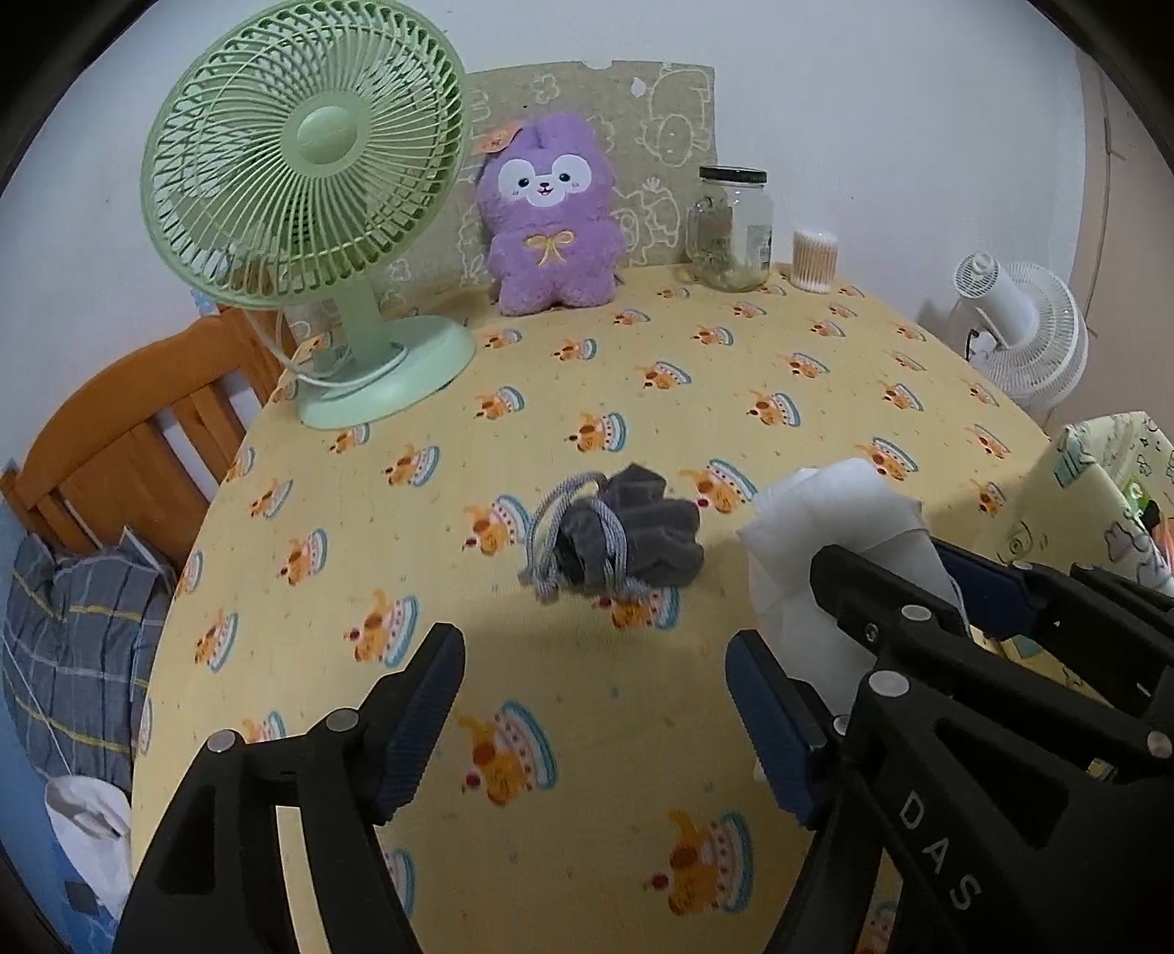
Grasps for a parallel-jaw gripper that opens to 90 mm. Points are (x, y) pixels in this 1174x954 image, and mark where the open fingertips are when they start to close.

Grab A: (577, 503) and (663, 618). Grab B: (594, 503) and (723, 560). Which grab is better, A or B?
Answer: A

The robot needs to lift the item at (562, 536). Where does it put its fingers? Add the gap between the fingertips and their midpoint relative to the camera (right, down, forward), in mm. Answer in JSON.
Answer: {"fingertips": [[514, 571], [712, 533]], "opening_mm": 88, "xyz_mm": [10, 17, 193]}

